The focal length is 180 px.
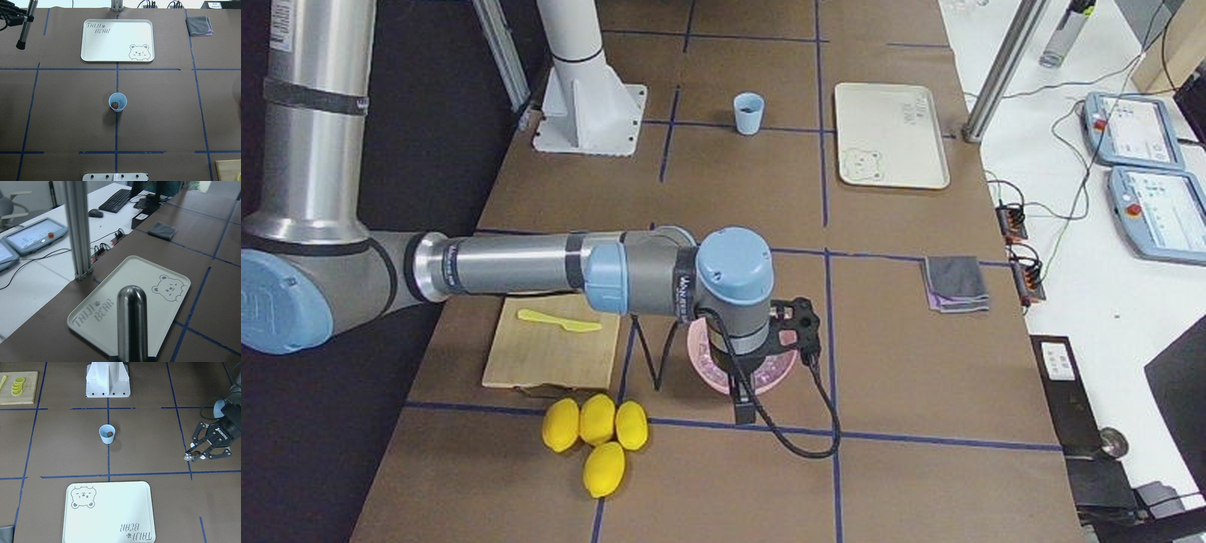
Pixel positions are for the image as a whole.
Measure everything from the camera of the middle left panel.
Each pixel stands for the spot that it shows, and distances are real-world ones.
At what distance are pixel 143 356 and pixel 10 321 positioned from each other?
0.619 meters

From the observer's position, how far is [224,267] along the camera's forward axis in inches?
28.19

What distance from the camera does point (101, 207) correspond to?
128.9 centimetres

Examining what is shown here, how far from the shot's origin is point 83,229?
52.4cm

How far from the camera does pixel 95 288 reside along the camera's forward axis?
0.589 m

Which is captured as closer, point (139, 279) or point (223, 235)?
point (139, 279)

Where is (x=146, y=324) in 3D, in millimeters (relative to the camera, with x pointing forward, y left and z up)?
(116, -17, -35)

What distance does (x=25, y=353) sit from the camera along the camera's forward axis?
44.1 centimetres

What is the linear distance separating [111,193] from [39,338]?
1356 mm

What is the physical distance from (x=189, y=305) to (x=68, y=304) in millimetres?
388

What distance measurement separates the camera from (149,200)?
4.470 feet

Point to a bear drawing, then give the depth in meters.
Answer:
[170, 288], 0.618 meters

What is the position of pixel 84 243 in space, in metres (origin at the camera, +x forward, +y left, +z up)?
(0.558, 0.114, 0.094)

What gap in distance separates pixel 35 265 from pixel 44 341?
1.440 ft

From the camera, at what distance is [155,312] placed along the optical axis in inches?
21.35

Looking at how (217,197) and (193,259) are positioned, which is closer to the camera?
(193,259)

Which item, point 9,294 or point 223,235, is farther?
point 223,235

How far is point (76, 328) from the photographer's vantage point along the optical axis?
495mm
